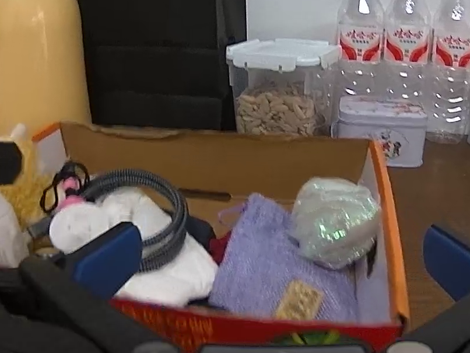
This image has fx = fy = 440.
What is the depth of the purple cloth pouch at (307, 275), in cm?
29.1
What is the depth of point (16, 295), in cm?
7.3
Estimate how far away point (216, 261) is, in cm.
27.8
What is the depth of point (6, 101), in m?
0.438
